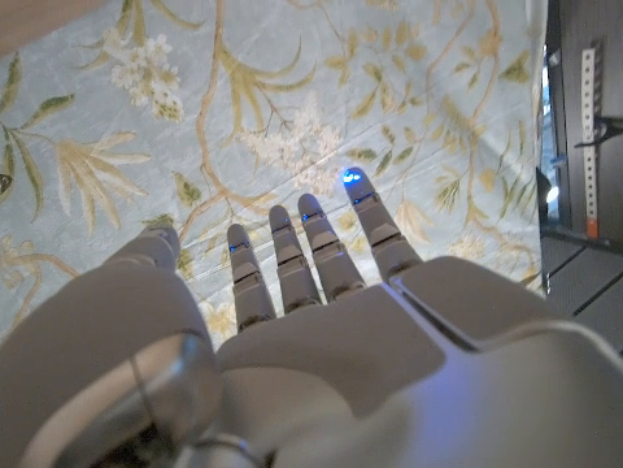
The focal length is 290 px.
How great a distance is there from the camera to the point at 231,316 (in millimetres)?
420

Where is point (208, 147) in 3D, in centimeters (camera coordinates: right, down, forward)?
(-13.3, -10.1, 35.6)

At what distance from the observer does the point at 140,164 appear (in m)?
0.327

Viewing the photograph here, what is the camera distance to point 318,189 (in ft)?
1.412

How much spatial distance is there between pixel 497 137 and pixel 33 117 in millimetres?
675

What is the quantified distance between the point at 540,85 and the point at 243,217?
54.8cm

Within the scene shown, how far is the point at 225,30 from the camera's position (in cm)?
33.8

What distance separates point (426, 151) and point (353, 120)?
0.461ft

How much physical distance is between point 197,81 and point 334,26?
0.627 feet

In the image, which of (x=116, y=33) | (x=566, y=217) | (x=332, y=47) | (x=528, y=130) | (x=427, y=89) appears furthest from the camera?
(x=566, y=217)

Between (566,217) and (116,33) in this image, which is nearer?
(116,33)

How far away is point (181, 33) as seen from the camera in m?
0.319

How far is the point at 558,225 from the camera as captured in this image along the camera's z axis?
1815 mm

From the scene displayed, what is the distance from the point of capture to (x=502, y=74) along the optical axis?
51.6 cm

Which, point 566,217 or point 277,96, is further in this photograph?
point 566,217

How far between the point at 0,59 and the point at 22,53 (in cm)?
2.0

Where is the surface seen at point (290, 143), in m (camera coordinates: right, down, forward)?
(-0.032, -0.113, 0.398)

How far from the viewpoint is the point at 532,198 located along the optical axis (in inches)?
24.49

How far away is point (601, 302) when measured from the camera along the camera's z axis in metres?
1.527

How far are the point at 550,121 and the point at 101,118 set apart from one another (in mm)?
1864

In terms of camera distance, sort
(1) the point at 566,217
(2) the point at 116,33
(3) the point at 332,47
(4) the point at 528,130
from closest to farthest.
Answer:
(2) the point at 116,33 → (3) the point at 332,47 → (4) the point at 528,130 → (1) the point at 566,217

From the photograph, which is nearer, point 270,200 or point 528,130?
point 270,200

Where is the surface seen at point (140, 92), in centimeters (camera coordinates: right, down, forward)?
(-19.8, -14.9, 31.4)
